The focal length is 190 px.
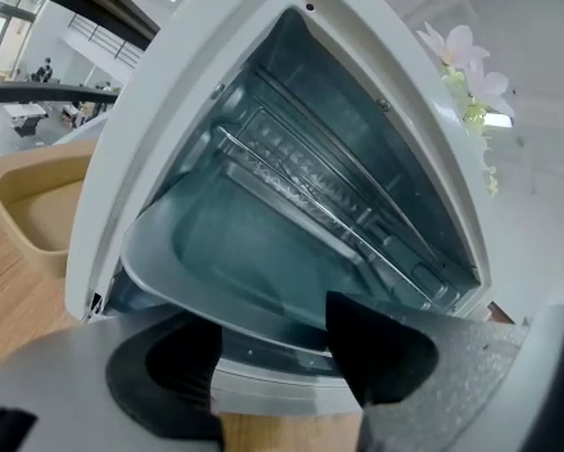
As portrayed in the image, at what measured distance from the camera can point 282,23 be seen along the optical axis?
54 mm

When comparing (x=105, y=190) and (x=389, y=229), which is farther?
(x=389, y=229)

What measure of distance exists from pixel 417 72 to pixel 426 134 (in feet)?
0.10

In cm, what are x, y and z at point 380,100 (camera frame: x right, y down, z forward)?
(4.4, -5.4, 7.0)

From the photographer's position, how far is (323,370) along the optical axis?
23.0 centimetres

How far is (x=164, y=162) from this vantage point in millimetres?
69

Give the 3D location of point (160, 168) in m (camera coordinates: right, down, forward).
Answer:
(-0.050, -0.022, 0.070)

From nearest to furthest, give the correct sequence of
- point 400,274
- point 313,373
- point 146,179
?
point 146,179 → point 313,373 → point 400,274

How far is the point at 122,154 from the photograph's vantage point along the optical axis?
57 mm

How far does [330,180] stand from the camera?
0.34 m

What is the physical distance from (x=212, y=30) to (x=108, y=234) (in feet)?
0.32

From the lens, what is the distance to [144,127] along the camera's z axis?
2.15 inches

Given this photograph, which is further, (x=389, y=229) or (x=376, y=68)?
(x=389, y=229)

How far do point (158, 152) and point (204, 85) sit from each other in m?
0.03

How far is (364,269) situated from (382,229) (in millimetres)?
106

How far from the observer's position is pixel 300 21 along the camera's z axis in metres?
0.05

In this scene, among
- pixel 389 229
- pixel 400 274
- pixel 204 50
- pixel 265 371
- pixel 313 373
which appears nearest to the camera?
pixel 204 50

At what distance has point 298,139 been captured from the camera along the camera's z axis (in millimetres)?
288

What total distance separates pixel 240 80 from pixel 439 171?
0.12 meters

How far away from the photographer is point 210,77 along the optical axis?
0.180ft

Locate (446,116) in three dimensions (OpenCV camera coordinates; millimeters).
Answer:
(78, -48, 66)

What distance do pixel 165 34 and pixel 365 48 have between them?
0.240 feet

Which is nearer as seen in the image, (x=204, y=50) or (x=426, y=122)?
(x=204, y=50)
